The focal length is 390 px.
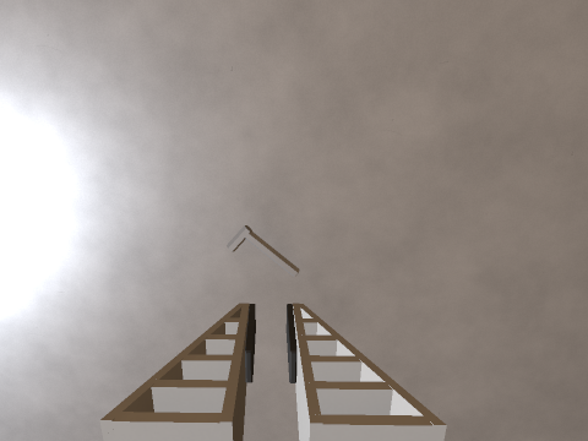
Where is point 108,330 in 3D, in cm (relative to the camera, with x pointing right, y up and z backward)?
(-15.2, -9.0, -31.0)

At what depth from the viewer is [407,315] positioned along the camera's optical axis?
0.310 meters

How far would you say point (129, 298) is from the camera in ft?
0.985

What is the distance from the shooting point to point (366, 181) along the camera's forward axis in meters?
0.273

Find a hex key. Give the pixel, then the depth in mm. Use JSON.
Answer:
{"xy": [261, 246], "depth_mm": 281}

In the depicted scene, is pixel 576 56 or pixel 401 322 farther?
pixel 401 322

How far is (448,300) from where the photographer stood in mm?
306

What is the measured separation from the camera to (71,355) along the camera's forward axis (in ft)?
1.043

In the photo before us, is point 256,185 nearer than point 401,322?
Yes

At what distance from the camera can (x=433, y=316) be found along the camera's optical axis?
311 millimetres

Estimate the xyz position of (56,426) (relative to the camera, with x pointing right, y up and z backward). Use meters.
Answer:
(-0.219, -0.190, -0.344)

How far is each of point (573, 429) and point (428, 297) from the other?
7.21 inches

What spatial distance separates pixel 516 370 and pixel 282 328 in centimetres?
18.9

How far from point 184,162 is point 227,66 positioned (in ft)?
0.226

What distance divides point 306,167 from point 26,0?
204 millimetres

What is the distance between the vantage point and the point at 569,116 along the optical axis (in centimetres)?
26.3

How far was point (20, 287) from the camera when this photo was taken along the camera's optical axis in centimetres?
29.5
